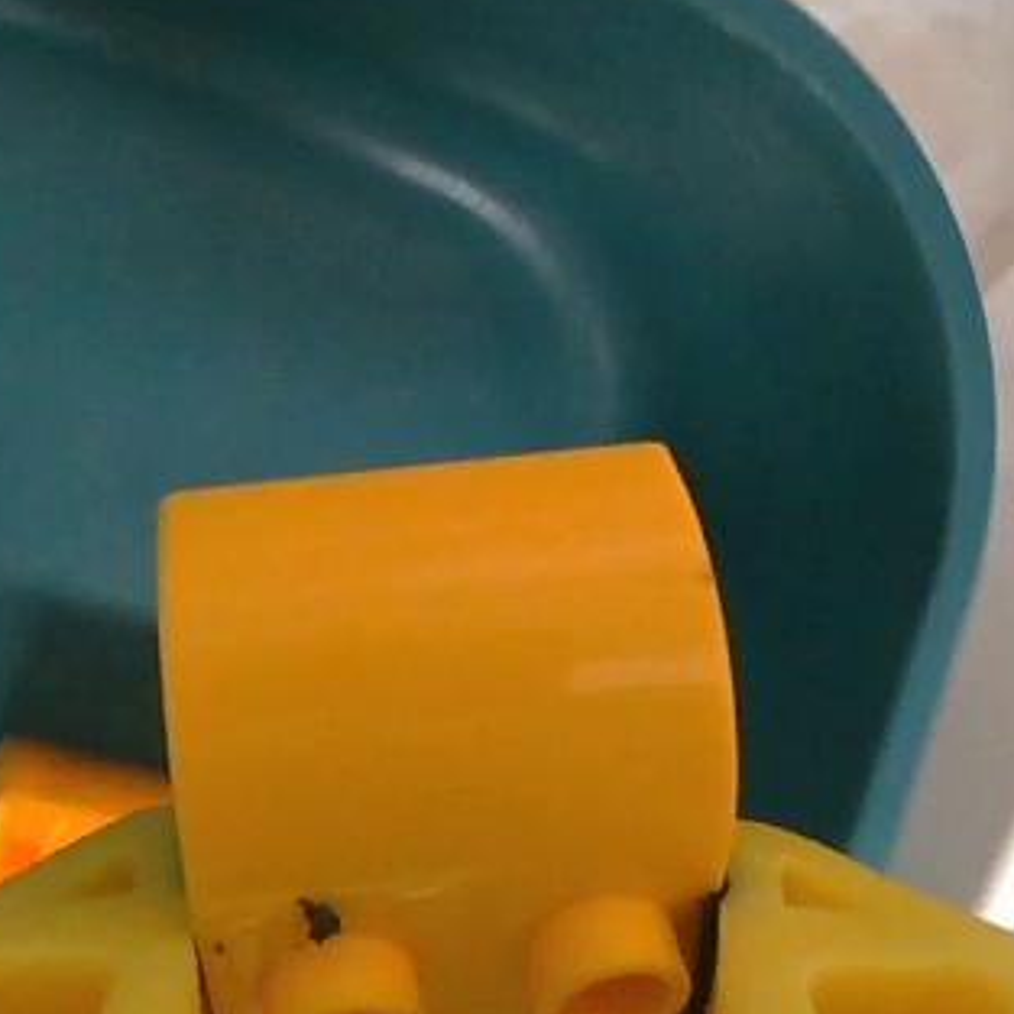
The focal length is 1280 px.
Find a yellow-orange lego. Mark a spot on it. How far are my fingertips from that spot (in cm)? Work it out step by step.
Where the fingertips would meet: pixel (459, 897), depth ≈ 9.4 cm
Yellow-orange lego: pixel (445, 678), depth ≈ 7.0 cm
Ahead = object depth - fingertip depth = 7.0 - 9.4 = -2.4 cm
Right of the fingertips ≈ -0.1 cm
Down from the fingertips ≈ -2.1 cm
Total distance = √(ahead² + right² + down²) = √((-2.4)² + (-0.1)² + (-2.1)²) = 3.2 cm
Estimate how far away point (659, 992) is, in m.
0.07
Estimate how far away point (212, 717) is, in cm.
6.8
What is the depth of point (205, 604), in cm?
7.0
